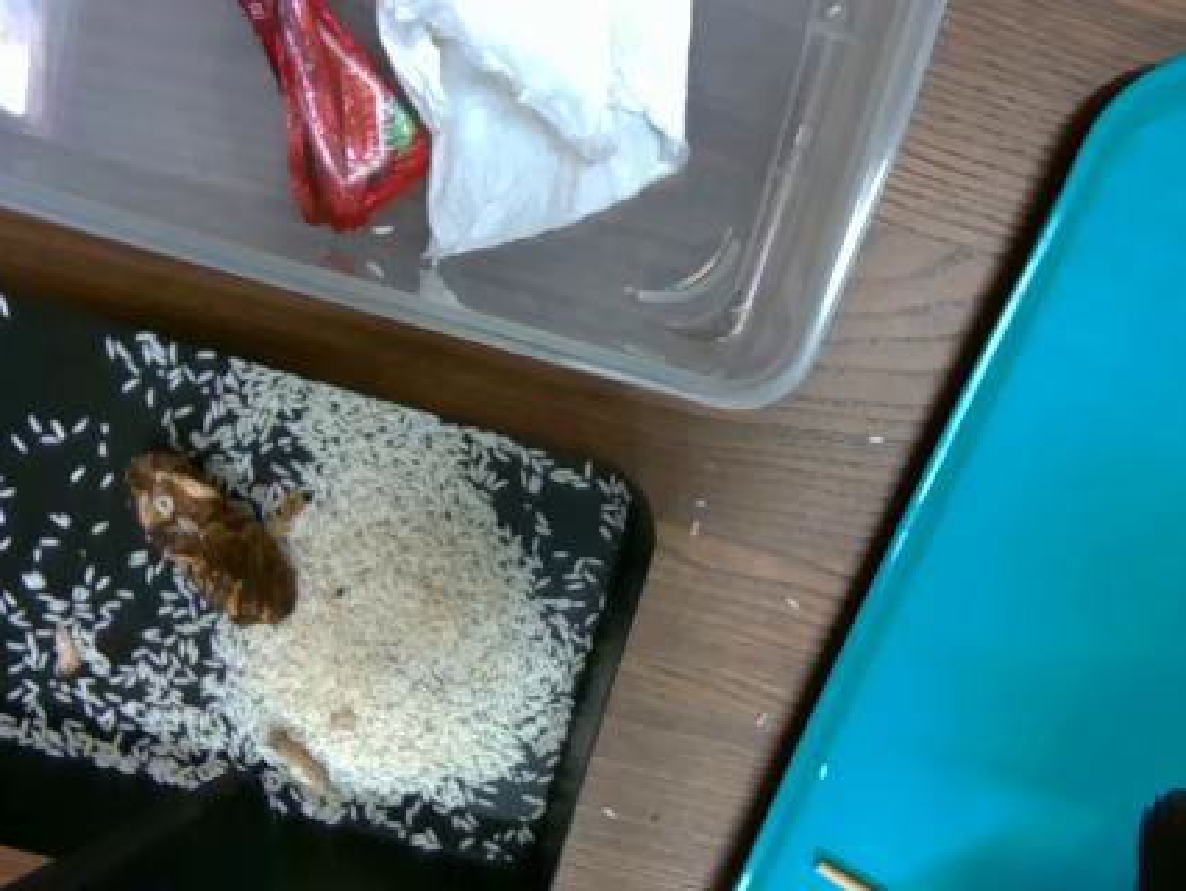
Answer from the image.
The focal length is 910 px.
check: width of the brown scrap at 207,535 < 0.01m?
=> no
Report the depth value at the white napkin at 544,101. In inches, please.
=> Estimated at 10.5in.
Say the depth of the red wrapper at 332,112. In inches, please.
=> Estimated at 10.7in.
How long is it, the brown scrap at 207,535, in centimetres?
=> Roughly 7.3cm.
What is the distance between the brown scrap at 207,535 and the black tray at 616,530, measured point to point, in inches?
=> Somewhere around 5.5in.
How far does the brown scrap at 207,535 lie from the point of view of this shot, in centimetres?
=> Its depth is about 30.5cm.
